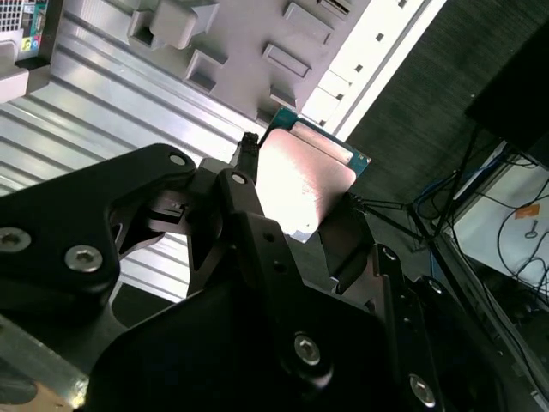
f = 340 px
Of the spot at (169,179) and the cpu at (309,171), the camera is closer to the spot at (169,179).
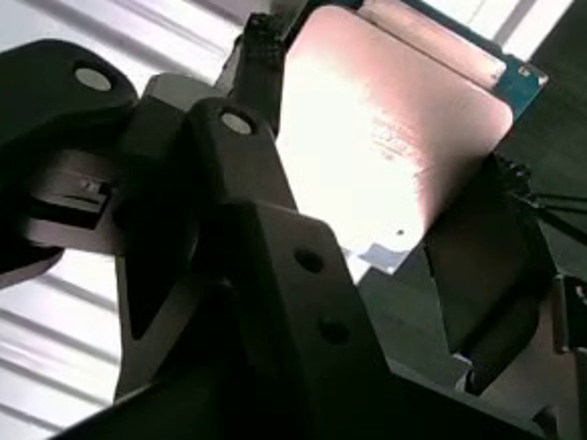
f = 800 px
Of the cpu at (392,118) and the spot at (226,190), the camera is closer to the spot at (226,190).
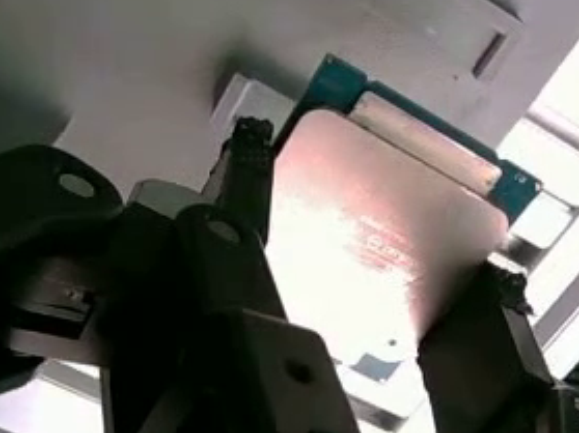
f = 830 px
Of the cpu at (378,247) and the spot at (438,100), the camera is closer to the cpu at (378,247).
